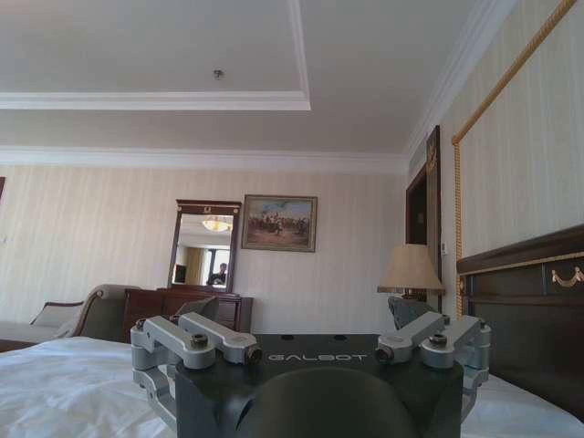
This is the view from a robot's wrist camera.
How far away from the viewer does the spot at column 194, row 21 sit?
about 2.26 meters

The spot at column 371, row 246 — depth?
about 3.67 meters

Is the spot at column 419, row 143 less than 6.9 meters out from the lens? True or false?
true

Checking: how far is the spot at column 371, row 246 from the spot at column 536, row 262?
about 2.49 meters

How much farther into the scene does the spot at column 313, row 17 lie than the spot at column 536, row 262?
about 0.85 meters

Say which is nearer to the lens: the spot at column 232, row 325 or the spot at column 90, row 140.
the spot at column 232, row 325

